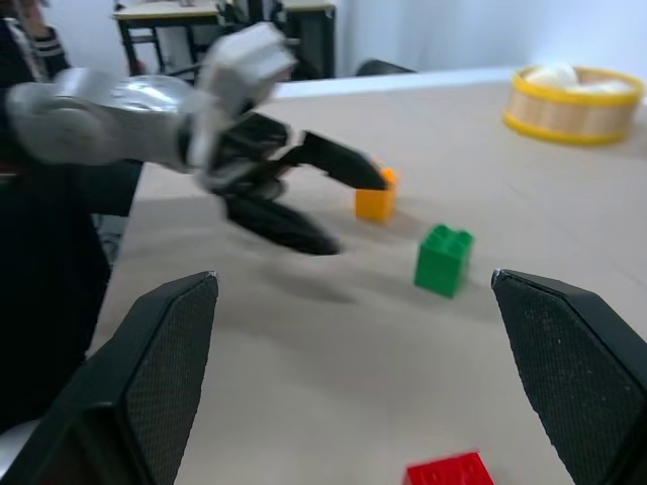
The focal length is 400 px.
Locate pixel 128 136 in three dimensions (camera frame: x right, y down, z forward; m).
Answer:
(-0.134, -0.072, 0.287)

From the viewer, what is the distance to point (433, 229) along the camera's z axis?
0.937ft

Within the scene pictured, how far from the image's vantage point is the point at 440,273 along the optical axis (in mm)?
278

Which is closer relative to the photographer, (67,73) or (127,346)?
(127,346)

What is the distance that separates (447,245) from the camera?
0.276 metres

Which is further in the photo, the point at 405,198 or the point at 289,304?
the point at 405,198

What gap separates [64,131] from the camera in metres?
0.280

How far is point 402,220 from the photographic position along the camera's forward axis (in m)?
0.366

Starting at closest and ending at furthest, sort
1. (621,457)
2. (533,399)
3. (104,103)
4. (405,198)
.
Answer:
(621,457), (533,399), (104,103), (405,198)

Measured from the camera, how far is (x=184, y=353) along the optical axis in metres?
0.077

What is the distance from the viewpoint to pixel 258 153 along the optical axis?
26.3 centimetres

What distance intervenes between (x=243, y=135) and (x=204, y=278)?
187 millimetres

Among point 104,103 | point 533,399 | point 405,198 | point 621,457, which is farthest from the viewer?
point 405,198

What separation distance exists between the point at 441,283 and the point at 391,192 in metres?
0.108

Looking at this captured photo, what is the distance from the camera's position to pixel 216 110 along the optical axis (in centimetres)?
25.2

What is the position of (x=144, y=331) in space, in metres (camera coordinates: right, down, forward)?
(-0.029, 0.016, 0.067)

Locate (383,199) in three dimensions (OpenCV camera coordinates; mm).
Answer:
(58, -34, 354)

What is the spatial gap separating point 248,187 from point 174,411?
0.205 m

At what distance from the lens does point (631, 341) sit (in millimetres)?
65

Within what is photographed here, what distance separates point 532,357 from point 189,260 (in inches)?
10.99

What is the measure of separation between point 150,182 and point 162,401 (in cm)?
42.0

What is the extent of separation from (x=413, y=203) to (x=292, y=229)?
180 mm

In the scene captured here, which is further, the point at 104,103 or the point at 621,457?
the point at 104,103
